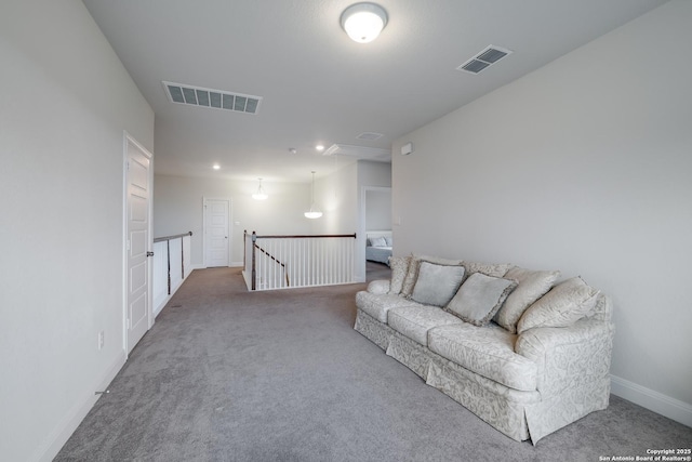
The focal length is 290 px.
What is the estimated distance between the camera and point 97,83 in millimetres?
2193

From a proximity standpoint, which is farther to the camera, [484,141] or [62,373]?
[484,141]

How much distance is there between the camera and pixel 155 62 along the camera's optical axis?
105 inches

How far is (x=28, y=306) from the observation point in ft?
4.68

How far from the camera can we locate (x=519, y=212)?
2.89 metres

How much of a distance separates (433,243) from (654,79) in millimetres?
2543

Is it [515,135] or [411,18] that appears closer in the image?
[411,18]

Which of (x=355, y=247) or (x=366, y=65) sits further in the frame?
(x=355, y=247)

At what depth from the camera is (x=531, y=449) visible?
1629mm

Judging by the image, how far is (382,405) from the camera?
2.03 metres

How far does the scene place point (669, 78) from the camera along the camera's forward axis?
1.95 m

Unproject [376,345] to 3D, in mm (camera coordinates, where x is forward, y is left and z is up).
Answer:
(3029, -322, -1199)

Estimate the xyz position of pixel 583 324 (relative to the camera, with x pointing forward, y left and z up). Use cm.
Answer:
(199, -163, -64)

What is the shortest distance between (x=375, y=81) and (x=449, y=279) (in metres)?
2.15

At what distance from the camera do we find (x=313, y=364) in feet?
8.69

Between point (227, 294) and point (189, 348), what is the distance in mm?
2416

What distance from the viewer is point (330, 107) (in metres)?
3.66

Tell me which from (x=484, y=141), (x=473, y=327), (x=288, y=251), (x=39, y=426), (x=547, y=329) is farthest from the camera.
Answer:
(x=288, y=251)

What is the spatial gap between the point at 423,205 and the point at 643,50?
256cm

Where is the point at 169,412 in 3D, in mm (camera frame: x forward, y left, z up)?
(1953, 1192, -1225)

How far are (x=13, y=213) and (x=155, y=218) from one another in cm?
787

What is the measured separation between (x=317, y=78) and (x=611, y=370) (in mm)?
3586

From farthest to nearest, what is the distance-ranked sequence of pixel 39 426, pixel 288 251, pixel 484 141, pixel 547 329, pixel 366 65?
pixel 288 251 → pixel 484 141 → pixel 366 65 → pixel 547 329 → pixel 39 426
